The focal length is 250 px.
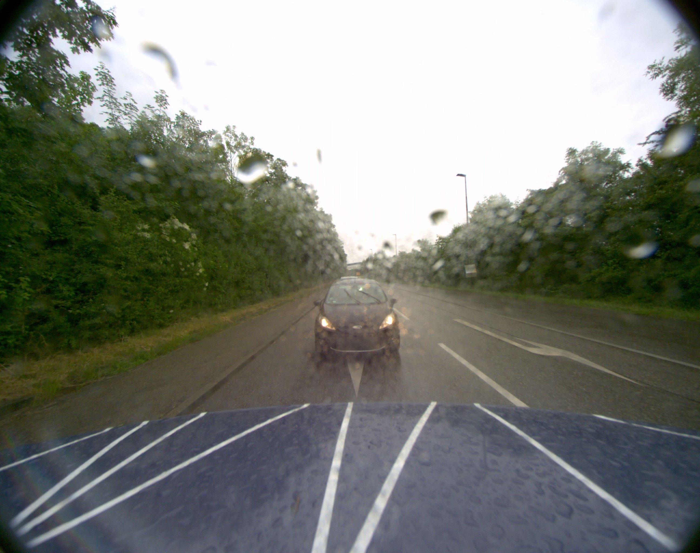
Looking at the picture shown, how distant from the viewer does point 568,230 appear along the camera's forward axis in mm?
12679

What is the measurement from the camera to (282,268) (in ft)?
60.6

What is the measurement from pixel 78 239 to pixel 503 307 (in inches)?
563

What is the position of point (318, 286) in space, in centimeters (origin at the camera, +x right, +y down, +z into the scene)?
(-459, 96, 3454)

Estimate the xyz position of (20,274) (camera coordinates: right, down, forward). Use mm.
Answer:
(-5648, -84, 4201)

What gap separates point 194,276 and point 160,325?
1993 mm

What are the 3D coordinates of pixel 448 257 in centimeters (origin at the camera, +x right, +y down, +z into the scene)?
(1038, -236, 2635)

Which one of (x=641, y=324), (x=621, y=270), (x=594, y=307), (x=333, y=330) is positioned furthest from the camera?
(x=621, y=270)

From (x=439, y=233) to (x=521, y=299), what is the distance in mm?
13746

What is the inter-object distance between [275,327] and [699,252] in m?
14.8

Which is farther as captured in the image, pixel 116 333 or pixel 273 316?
pixel 273 316

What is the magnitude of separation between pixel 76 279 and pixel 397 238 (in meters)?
49.1

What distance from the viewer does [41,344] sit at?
174 inches

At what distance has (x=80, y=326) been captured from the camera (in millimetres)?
5424

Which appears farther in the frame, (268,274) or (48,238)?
(268,274)

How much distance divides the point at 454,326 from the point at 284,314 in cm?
709

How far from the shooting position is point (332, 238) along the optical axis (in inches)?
1445

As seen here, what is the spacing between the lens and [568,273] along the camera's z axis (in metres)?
12.6

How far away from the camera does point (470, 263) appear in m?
21.0

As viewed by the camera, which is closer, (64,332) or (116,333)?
(64,332)

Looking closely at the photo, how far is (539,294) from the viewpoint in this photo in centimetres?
1432

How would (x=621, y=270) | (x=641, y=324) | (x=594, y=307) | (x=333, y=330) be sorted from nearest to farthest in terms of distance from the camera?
(x=333, y=330)
(x=641, y=324)
(x=594, y=307)
(x=621, y=270)

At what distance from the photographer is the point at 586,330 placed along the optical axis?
6.55 m
